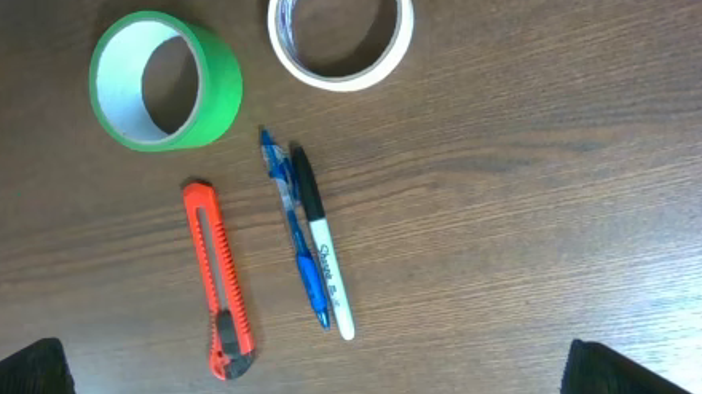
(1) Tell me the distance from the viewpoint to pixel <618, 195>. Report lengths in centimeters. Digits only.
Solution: 32.2
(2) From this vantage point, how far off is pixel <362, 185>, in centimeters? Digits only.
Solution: 35.5
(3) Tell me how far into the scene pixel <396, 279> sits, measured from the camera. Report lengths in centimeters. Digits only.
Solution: 35.9
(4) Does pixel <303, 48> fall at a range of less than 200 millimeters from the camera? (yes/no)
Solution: No
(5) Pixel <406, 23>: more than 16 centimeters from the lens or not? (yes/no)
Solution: Yes
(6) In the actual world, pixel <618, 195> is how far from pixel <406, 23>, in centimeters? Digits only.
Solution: 16.6
